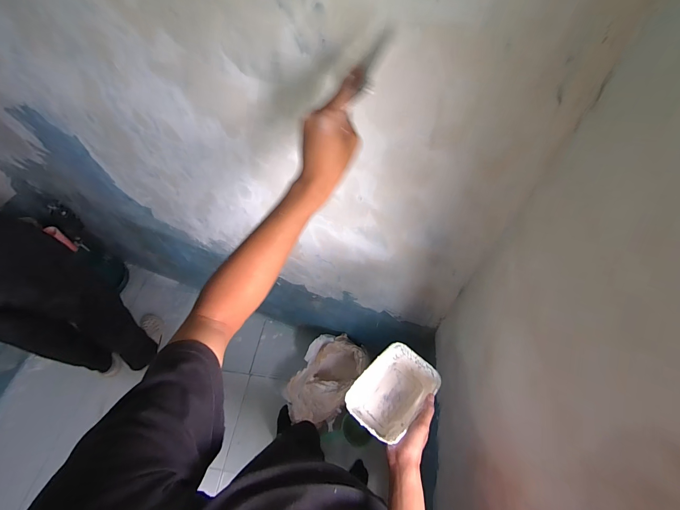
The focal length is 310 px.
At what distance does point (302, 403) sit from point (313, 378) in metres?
0.11

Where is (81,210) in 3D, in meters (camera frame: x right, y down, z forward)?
(-1.207, -0.208, 1.438)

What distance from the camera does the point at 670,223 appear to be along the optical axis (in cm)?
27.7

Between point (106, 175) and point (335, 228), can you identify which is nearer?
point (335, 228)

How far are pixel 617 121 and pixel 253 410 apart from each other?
5.230ft

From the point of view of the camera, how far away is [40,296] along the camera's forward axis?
3.311 feet

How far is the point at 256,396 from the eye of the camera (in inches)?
58.72

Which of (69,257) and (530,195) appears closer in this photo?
(530,195)

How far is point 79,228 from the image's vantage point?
152.3 cm

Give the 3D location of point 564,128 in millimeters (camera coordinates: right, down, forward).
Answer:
(308, -173, 423)

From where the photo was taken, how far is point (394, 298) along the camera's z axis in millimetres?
1024

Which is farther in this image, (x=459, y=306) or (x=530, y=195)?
(x=459, y=306)

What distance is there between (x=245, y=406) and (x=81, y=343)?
74.1 centimetres

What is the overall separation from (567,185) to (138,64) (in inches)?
30.60

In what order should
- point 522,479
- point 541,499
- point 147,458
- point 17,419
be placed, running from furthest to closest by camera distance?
point 17,419
point 522,479
point 541,499
point 147,458

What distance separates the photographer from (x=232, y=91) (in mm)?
582

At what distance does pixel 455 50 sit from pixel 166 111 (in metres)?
0.61

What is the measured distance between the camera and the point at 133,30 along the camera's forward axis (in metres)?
0.54

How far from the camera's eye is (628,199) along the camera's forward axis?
320 millimetres

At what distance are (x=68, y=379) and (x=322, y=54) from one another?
193.1 centimetres

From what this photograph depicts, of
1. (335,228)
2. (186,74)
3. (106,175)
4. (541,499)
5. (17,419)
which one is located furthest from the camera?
(17,419)

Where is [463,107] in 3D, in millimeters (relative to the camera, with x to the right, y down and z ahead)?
(180, -214, 448)

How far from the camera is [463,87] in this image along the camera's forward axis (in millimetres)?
426
